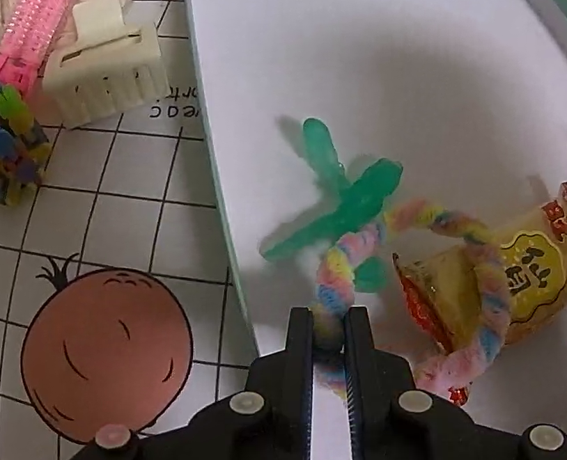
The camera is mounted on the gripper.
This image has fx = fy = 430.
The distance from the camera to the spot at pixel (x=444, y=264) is 12.9 cm.
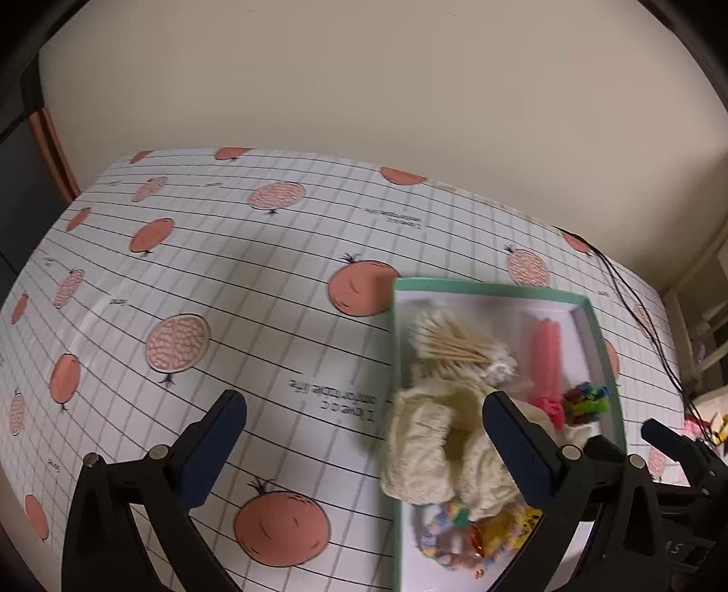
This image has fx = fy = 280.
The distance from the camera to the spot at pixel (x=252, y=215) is 29.8 cm.
